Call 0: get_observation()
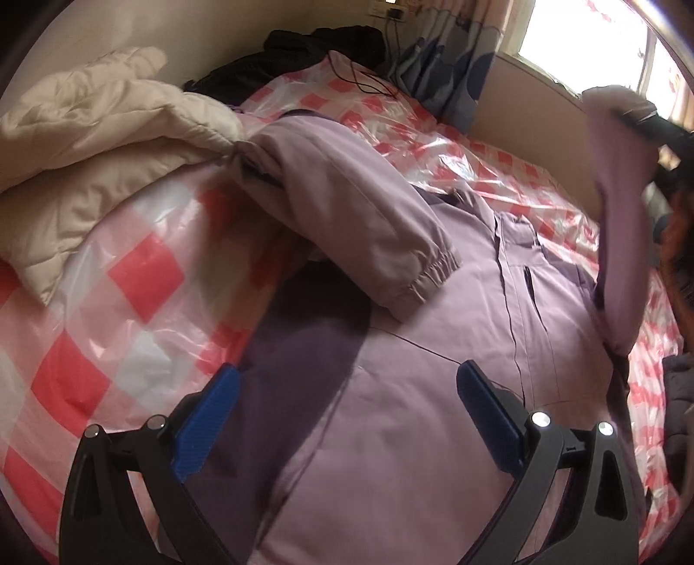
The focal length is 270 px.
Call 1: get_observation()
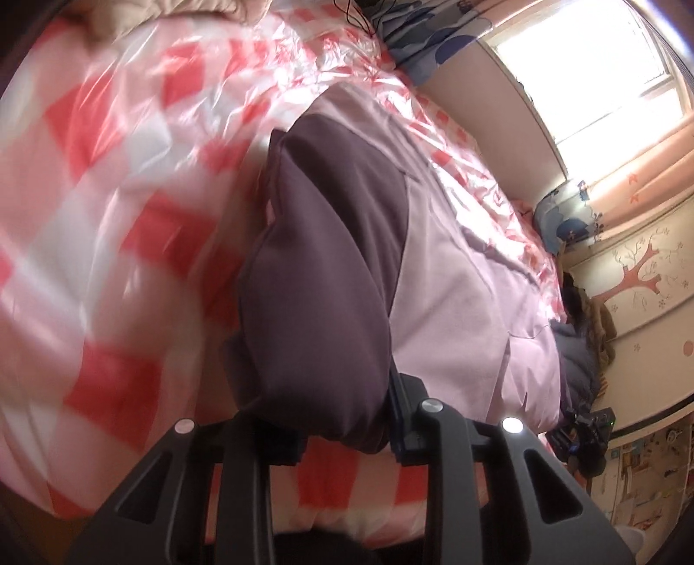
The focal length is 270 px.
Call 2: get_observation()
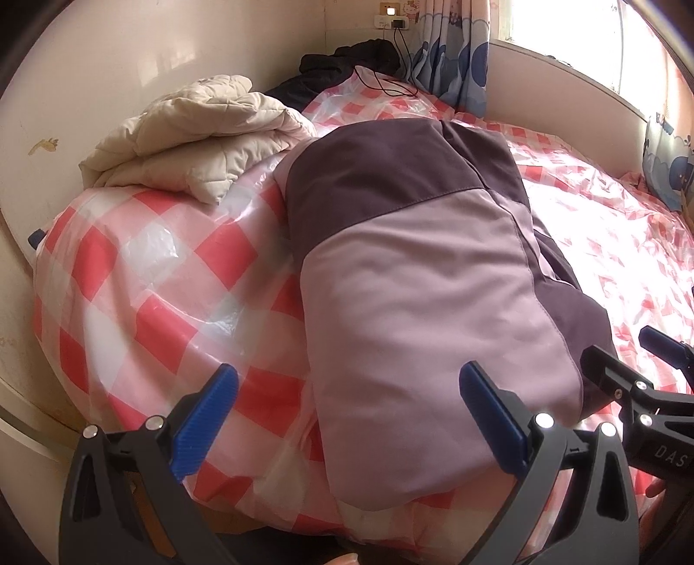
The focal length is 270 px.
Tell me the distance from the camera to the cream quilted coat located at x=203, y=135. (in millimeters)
Maybe 228 millimeters.
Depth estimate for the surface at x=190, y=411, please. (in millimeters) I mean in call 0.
Depth: 73 millimeters.
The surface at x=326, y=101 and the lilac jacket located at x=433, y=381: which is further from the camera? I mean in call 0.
My answer is the surface at x=326, y=101.
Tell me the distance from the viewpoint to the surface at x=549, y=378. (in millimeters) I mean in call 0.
It's 250 millimeters away.
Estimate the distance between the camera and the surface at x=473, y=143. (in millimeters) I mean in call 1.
It's roughly 919 millimeters from the lens.
